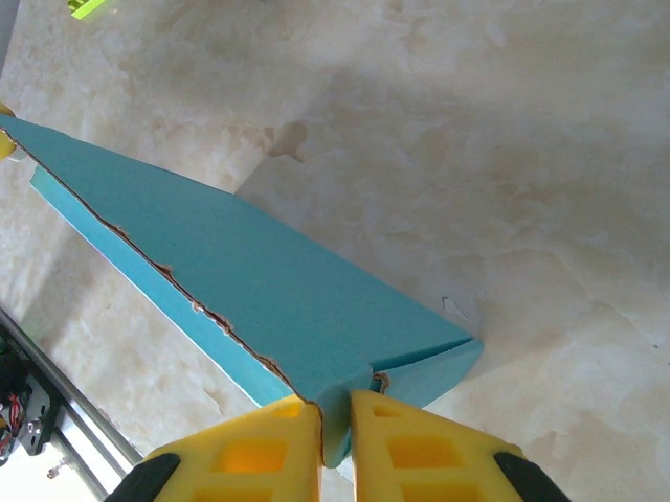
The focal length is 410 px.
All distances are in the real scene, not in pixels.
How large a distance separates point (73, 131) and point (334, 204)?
345 millimetres

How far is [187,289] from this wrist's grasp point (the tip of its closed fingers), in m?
0.05

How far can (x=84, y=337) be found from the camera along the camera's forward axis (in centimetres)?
39.2

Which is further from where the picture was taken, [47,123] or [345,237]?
[47,123]

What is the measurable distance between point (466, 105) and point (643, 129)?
82mm

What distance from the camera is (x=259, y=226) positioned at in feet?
0.76

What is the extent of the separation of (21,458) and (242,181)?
402 mm

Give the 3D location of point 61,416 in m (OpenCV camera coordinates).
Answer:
(-0.271, 0.160, 0.403)

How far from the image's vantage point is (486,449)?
0.213 ft

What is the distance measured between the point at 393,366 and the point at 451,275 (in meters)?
0.11

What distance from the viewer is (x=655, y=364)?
17.3 cm

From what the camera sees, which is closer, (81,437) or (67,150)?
(67,150)

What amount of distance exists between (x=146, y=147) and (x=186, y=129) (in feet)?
0.18

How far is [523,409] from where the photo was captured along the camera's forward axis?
0.646 feet

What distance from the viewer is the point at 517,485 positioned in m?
0.06

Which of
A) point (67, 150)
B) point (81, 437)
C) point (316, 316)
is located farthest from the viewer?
point (81, 437)

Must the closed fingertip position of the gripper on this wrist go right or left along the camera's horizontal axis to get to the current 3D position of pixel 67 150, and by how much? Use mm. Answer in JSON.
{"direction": "left", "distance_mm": 121}

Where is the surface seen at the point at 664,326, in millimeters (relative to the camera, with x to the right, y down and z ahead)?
(140, 30, 173)

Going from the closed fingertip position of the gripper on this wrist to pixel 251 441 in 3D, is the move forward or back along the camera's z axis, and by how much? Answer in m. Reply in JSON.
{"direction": "back", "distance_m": 0.023}

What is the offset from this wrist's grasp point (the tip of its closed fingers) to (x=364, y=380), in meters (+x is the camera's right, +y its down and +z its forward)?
(0.007, -0.004, 0.009)

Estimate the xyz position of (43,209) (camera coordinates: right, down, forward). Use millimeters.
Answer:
(-326, -51, 455)

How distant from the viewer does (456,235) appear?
22.1 cm

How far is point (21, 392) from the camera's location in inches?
16.89

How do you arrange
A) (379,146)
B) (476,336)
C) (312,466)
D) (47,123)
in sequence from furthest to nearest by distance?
(47,123) → (379,146) → (476,336) → (312,466)

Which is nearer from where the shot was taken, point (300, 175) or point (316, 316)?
point (316, 316)

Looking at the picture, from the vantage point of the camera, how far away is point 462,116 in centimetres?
22.5

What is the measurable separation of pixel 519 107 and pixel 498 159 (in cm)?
2.8
